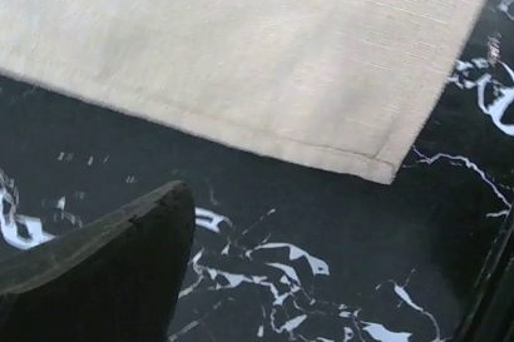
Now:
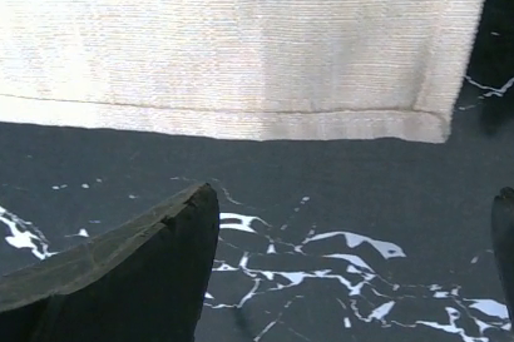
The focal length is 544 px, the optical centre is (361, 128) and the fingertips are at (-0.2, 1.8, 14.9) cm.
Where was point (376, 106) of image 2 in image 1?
[351, 150]
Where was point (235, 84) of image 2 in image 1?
[259, 109]
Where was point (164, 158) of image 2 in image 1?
[175, 153]
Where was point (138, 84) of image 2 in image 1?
[187, 90]
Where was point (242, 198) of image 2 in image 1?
[222, 200]
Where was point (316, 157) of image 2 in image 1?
[294, 178]
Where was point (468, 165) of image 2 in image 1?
[395, 208]
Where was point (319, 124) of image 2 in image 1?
[307, 153]
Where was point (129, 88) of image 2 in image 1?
[179, 91]
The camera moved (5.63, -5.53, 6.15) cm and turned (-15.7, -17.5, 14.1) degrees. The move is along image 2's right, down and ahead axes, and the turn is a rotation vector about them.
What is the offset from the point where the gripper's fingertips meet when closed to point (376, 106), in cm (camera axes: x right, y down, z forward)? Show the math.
In image 1: (351, 150)
Lens distortion: small
With the camera's turn undone = (351, 150) rotated by (15.7, 17.5, -14.1) degrees = (510, -23)
Shift in x = 510 − 376 = 134 px
Pixels from centre = 510 − 361 = 149 px
Depth = (focal length × move right − pixels from centre × move ahead) / shift = (544 × 5.63 − 149 × 6.15) / 134 = (3062.72 − 916.35) / 134 = 2146.37 / 134 = 16.0 cm
Right of the camera = (x − centre x) × depth / focal length = (376 − 361) × 16.0 / 544 = 0.4 cm
Down from the camera = (y − centre y) × depth / focal length = (106 − 128) × 16.0 / 544 = -0.6 cm
From the fingertips = (right, down, depth) − fingertips = (0.4, -0.6, 16.0) − (-0.2, 1.8, 14.9) = (0.6, -2.4, 1.1) cm
Between the fingers? no
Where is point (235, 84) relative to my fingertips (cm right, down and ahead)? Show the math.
In image 1: (259, 109)
Lens distortion: small
With the camera's turn undone = (259, 109) rotated by (15.7, 17.5, -14.1) degrees = (405, -38)
Shift in x = 405 − 235 = 170 px
Pixels from centre = 405 − 361 = 44 px
Depth = (focal length × move right − pixels from centre × move ahead) / shift = (544 × 5.63 − 44 × 6.15) / 170 = (3062.72 − 270.6) / 170 = 2792.12 / 170 = 16.4 cm
Right of the camera = (x − centre x) × depth / focal length = (235 − 361) × 16.4 / 544 = -3.8 cm
Down from the camera = (y − centre y) × depth / focal length = (84 − 128) × 16.4 / 544 = -1.3 cm
From the fingertips = (right, down, depth) − fingertips = (-3.8, -1.3, 16.4) − (-0.2, 1.8, 14.9) = (-3.6, -3.1, 1.5) cm
Between the fingers? no
